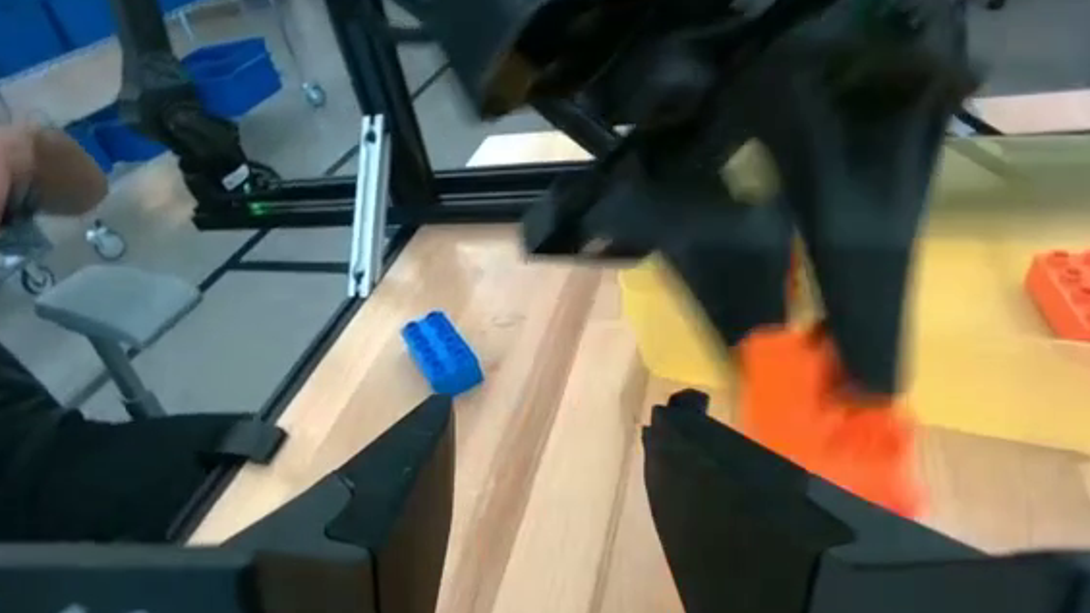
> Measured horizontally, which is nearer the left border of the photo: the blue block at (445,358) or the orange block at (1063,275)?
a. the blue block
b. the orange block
a
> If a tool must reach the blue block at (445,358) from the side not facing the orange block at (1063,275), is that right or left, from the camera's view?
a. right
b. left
b
